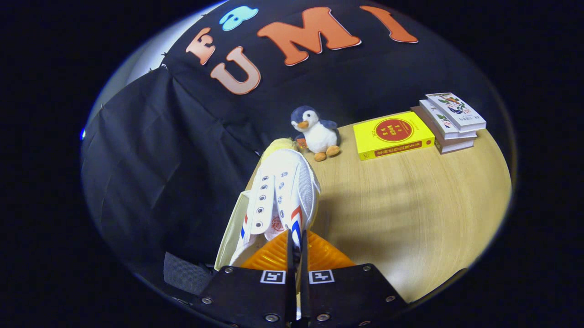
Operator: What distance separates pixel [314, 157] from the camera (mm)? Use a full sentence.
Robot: The estimated depth of pixel [314, 157] from the camera is 575 millimeters.
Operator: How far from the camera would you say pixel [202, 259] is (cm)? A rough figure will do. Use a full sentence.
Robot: Pixel [202, 259] sits 72 centimeters from the camera.
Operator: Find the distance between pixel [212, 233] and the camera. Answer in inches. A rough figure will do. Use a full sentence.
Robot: In camera coordinates, pixel [212, 233] has a depth of 34 inches.
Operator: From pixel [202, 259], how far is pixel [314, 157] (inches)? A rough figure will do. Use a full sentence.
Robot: From pixel [202, 259] to pixel [314, 157] it is 43 inches.
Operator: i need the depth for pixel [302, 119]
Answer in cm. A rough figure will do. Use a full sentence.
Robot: From where the picture was taken, pixel [302, 119] is about 49 centimeters away.
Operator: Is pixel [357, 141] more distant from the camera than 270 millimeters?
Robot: yes
